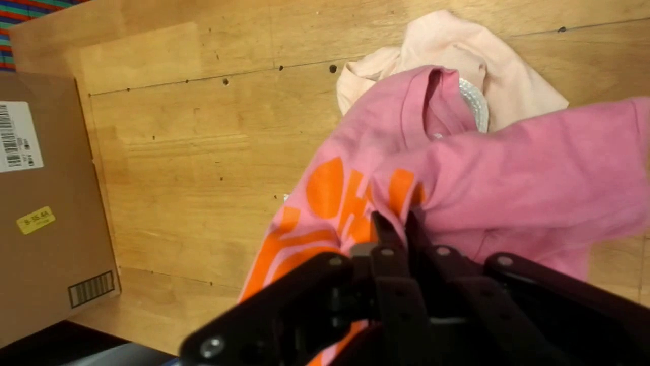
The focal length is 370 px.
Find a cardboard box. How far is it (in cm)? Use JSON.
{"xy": [51, 203], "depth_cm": 59.1}
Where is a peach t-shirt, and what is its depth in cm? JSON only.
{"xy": [508, 77], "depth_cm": 33.3}
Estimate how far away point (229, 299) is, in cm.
56.7
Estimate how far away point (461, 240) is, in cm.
17.1
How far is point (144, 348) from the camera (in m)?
1.194
